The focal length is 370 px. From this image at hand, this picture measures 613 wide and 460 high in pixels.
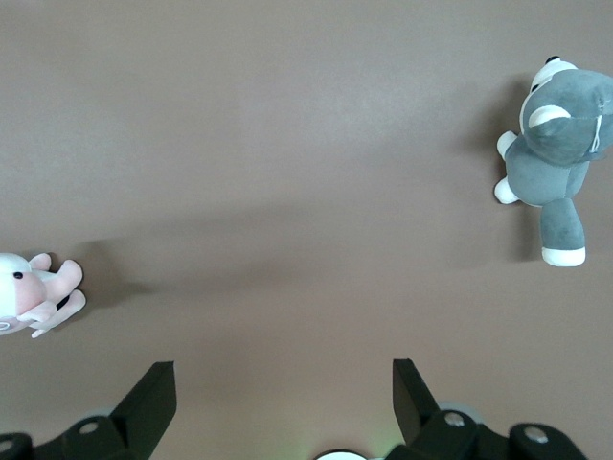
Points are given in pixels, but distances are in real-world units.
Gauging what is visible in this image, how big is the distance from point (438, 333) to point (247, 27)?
587 mm

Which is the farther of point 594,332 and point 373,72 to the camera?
point 594,332

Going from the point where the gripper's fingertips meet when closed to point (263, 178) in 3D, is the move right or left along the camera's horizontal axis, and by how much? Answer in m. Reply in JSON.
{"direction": "left", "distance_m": 0.062}

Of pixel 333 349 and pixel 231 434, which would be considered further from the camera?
pixel 231 434

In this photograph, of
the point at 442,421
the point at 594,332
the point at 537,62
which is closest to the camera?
the point at 442,421

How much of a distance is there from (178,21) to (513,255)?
25.48 inches

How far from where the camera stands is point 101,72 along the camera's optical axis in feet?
1.87

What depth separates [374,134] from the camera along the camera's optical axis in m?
0.58

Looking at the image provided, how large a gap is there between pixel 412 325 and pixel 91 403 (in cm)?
61.5

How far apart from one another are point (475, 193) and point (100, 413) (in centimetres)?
78.7

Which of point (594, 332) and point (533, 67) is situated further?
point (594, 332)

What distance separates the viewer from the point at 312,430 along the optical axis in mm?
694

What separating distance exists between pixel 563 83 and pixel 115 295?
28.82 inches

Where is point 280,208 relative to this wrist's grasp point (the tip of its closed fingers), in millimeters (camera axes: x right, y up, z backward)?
(-36, 98, -444)

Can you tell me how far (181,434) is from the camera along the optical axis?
703 millimetres

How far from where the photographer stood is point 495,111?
1.858 feet

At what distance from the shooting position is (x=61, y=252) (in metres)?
0.63

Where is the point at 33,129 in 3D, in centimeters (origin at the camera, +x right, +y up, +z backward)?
(-44.4, 16.4, -59.1)

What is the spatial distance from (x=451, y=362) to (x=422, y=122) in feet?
1.38

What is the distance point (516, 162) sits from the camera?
20.70 inches

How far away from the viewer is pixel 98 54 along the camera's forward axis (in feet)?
1.86

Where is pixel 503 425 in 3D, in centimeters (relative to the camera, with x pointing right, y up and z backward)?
(36.1, -36.0, -68.0)

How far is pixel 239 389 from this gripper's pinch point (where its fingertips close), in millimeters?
577

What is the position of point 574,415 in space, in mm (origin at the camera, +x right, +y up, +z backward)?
(484, -336, -671)

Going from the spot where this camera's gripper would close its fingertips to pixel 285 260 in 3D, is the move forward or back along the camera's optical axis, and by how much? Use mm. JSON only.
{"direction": "forward", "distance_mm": 462}

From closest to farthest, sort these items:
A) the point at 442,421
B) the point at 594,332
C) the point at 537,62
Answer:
the point at 442,421 < the point at 537,62 < the point at 594,332

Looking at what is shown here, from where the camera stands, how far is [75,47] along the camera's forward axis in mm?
565
